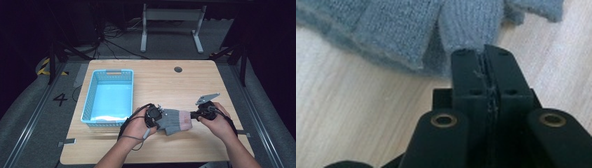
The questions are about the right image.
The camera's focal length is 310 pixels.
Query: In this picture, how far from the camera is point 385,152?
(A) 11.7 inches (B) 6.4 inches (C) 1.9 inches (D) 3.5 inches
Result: B
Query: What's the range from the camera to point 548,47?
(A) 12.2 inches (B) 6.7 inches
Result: B
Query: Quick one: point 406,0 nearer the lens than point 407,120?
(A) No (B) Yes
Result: B
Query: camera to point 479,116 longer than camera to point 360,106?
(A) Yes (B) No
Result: B
